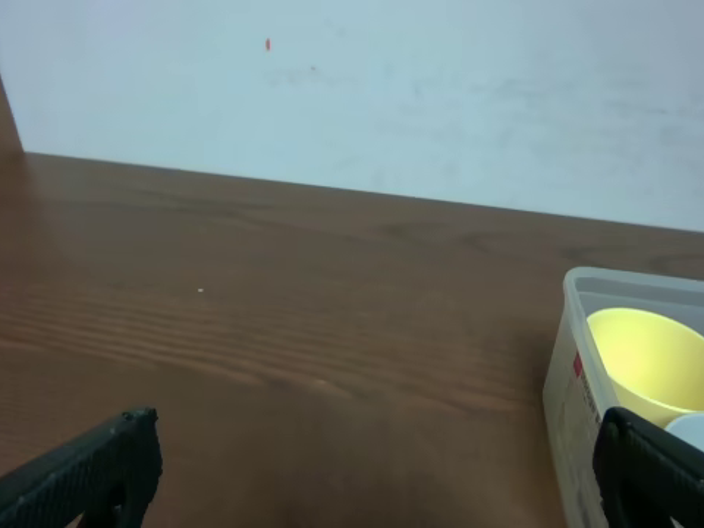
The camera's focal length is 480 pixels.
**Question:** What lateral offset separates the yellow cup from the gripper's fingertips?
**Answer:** right: 16.5 cm

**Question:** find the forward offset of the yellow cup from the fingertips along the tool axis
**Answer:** 13.6 cm

